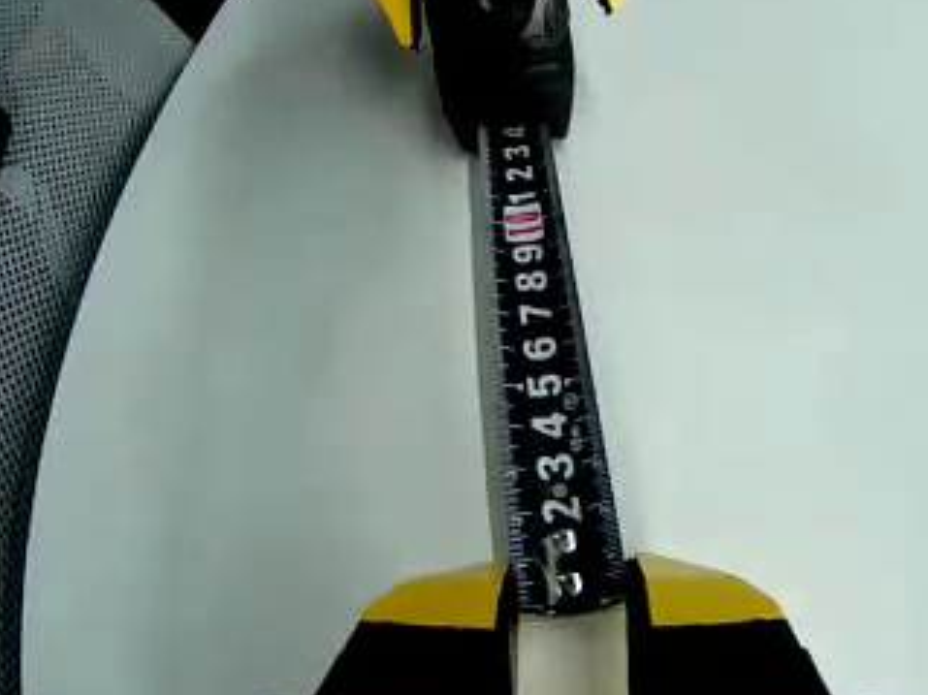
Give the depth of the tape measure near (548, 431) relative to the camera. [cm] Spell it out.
Fourteen centimetres
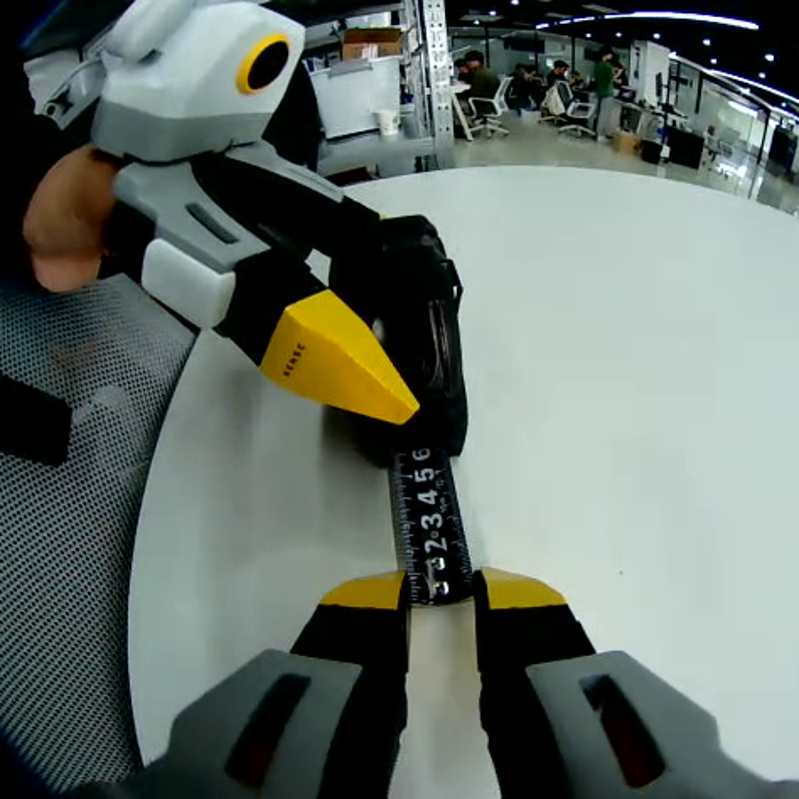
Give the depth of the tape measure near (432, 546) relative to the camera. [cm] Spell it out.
Twelve centimetres
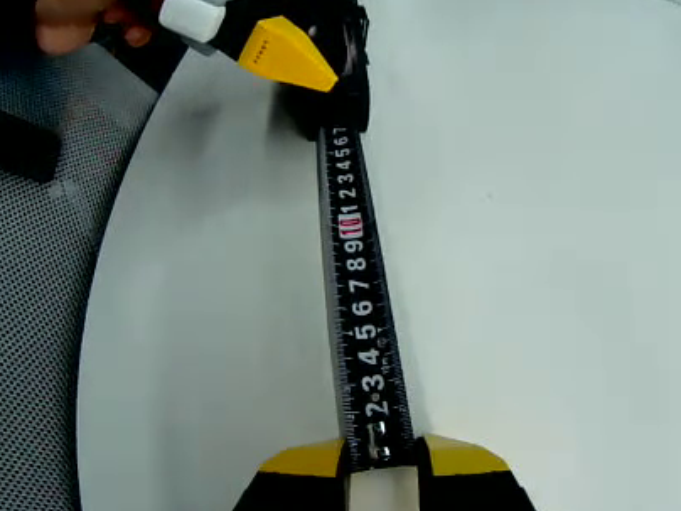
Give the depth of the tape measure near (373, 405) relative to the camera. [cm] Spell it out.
Twelve centimetres
